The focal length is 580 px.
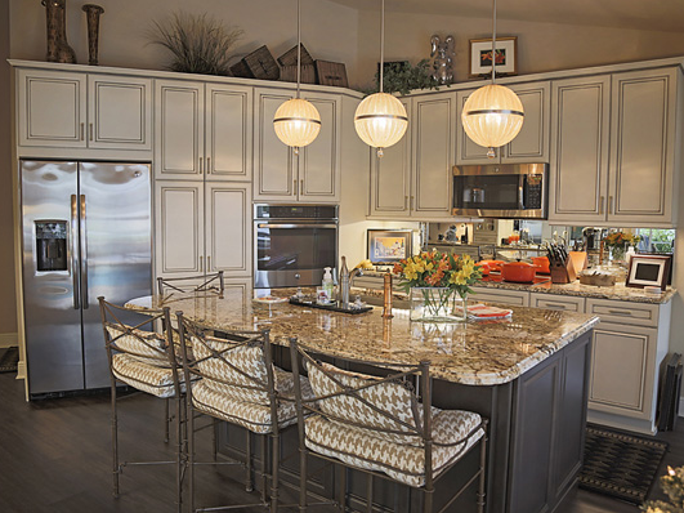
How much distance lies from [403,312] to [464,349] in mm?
835

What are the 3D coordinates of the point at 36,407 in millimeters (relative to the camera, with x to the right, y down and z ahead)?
(-2244, 1112, 4240)

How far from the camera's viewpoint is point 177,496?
283cm

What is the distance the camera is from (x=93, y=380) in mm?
4508

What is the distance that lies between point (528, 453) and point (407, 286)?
2.92ft

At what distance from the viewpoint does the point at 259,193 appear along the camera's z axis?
5002 millimetres

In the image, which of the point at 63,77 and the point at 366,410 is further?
the point at 63,77

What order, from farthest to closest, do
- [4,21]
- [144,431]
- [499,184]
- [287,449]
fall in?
[4,21]
[499,184]
[144,431]
[287,449]

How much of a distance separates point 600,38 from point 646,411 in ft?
9.31

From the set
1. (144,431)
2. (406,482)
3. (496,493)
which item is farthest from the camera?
(144,431)

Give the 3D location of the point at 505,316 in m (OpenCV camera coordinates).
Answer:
(0.84, 0.31, 2.97)

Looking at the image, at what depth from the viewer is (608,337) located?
13.0 feet

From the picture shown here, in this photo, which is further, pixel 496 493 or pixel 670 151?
pixel 670 151

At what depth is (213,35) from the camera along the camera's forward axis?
5.22m

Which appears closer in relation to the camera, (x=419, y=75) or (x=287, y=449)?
(x=287, y=449)

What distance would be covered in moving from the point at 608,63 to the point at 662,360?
7.51 feet

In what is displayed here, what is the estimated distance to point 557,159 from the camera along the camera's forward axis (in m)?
4.49

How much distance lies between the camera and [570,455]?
2.97 meters

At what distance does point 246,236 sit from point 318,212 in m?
0.70

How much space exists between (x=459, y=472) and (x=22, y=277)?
356cm

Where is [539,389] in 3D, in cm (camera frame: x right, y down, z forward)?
(83, 56, 245)

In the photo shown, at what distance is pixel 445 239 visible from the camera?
18.0ft

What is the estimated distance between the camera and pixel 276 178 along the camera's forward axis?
5.05 m
